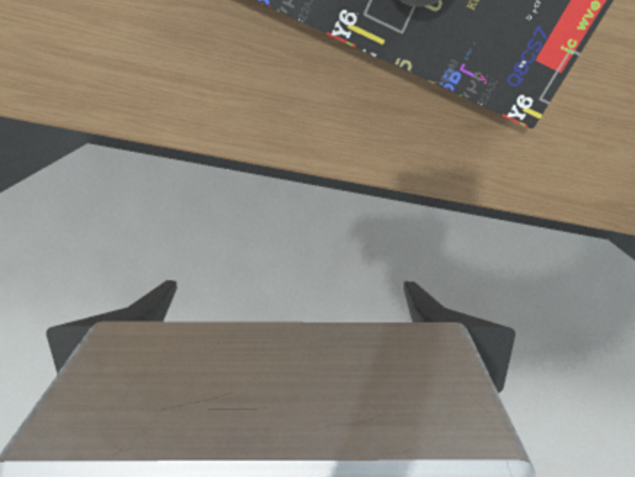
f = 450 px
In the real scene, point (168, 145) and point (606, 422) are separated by 71.0 cm, point to point.
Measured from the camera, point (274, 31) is 28.6 cm away.
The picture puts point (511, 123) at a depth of 31.6 cm.
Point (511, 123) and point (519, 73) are 5.3 cm apart.
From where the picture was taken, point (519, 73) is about 26.9 cm away.
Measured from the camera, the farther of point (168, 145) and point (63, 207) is point (63, 207).
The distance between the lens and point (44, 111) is 31.1 cm.
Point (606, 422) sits 66.4 cm from the camera.
